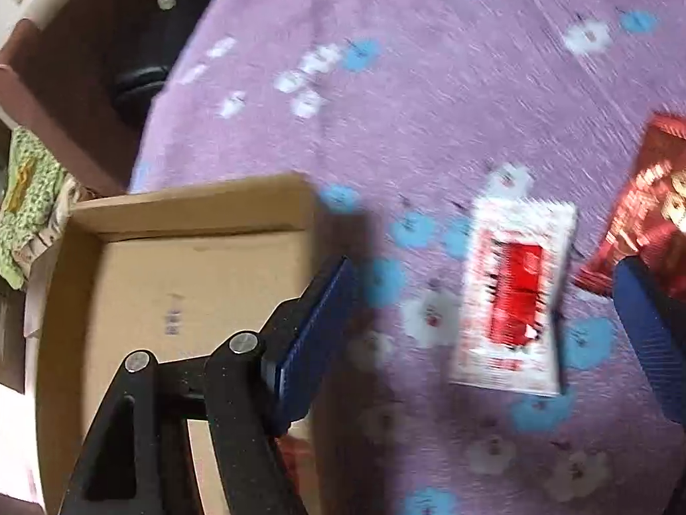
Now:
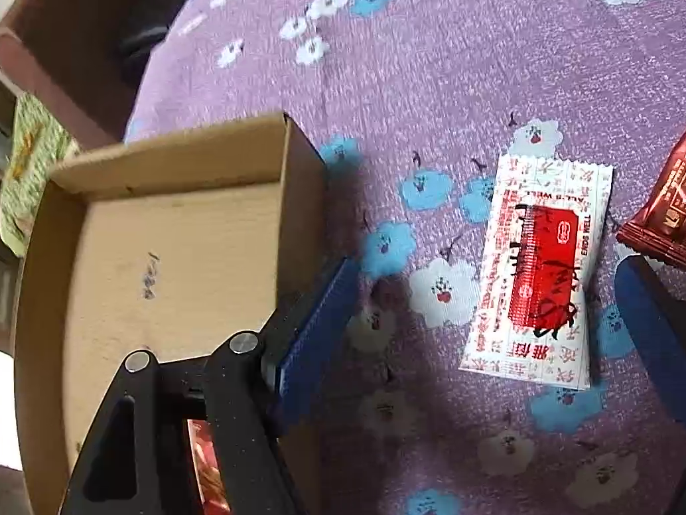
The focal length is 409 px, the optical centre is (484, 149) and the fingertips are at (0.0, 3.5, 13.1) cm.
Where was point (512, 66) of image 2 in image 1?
[488, 118]
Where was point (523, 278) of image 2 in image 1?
[498, 303]
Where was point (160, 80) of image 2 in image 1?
[166, 127]
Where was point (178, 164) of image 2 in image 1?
[197, 213]
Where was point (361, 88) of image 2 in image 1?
[354, 140]
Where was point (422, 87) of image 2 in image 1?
[409, 139]
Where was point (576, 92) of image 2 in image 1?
[544, 139]
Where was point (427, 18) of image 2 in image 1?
[412, 73]
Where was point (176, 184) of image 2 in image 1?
[191, 229]
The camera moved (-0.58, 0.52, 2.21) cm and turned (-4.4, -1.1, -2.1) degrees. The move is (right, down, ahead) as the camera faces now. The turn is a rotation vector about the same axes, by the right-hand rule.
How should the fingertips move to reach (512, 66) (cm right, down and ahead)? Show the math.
Same point in image 1: (488, 118)
Lens distortion: too large to triangulate
Depth: about 16.7 cm
Right of the camera = (x - centre x) * depth / focal length = (512 - 484) * 16.7 / 409 = 1.1 cm
Down from the camera = (y - centre y) * depth / focal length = (66 - 149) * 16.7 / 409 = -3.4 cm
Offset = (right, down, depth) - fingertips = (1.1, -3.4, 16.7) - (0.0, 3.5, 13.1) = (1.1, -6.9, 3.6) cm
Between the fingers? no
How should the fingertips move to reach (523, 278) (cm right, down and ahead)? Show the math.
Same point in image 1: (498, 303)
Lens distortion: small
With the camera's turn undone = (498, 303) rotated by (4.4, 1.1, 2.1) degrees = (500, 269)
Disparity in x = 500 - 523 = -23 px
Pixels from centre = 500 - 484 = 16 px
Depth = (focal length * move right - pixels from centre * move ahead) / disparity = (409 * (-0.58) - 16 * 2.21) / (-23) = (-237.22 - 35.36) / (-23) = -272.58 / (-23) = 11.9 cm
Right of the camera: about 1.2 cm
Down from the camera: about 3.9 cm
Offset = (right, down, depth) - fingertips = (1.2, 3.9, 11.9) - (0.0, 3.5, 13.1) = (1.2, 0.4, -1.2) cm
Between the fingers? yes
